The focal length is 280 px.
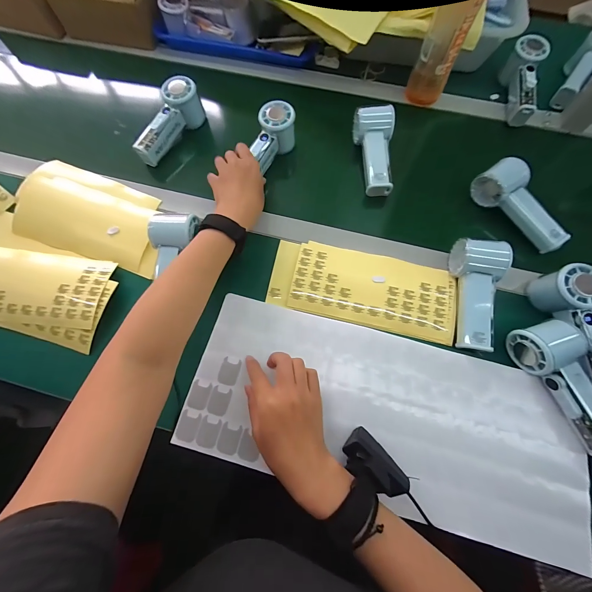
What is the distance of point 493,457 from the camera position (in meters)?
0.327

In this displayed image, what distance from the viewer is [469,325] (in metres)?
0.363

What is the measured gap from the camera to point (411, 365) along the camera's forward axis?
35.3 centimetres

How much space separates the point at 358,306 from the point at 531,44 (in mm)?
578

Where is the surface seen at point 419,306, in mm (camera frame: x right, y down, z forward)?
(172, 14, 384)

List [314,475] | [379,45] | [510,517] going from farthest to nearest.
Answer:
[379,45], [510,517], [314,475]

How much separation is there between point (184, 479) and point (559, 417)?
0.541 meters

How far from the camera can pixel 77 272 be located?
392mm

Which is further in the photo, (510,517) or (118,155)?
(118,155)

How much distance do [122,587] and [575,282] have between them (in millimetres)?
707

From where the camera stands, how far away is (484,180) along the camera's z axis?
1.419 ft

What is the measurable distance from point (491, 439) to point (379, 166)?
413 mm

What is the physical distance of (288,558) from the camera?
0.259 meters

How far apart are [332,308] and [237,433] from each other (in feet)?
0.656

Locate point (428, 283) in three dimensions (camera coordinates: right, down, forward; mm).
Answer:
(190, -18, 397)

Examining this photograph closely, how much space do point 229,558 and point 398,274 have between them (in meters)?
0.370

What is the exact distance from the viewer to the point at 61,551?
0.507 ft

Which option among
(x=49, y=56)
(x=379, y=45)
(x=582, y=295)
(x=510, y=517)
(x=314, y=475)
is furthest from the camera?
(x=49, y=56)

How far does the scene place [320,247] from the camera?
0.418 meters

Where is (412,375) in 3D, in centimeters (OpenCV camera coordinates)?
(14.8, 10.1, 35.0)

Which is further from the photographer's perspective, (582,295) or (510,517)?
(582,295)

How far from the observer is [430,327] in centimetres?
37.8

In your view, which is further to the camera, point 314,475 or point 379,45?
point 379,45
